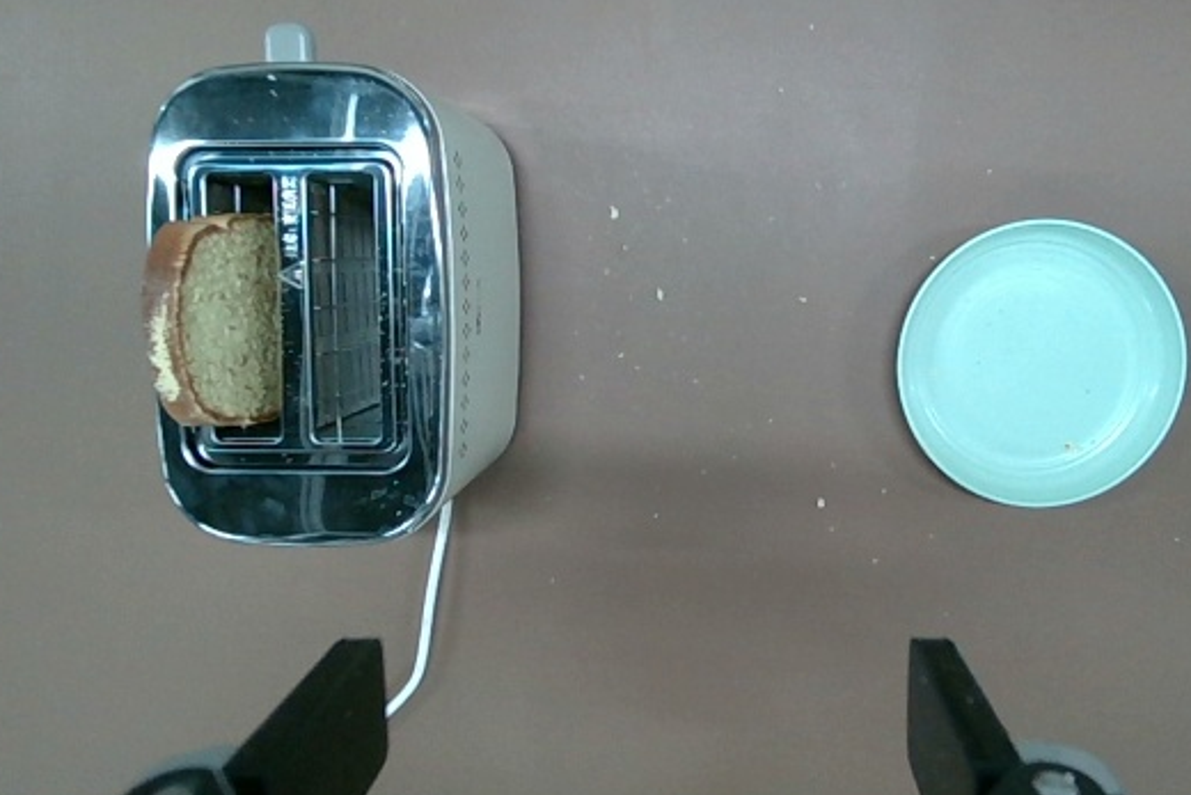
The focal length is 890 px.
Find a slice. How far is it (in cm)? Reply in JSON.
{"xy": [211, 287], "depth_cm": 42.5}
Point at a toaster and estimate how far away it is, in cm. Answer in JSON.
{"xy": [385, 186], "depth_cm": 44.4}
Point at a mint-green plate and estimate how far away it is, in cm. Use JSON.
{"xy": [1043, 351], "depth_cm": 62.1}
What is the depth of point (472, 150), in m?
0.51
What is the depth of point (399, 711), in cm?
65.6
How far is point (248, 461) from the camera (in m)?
0.46
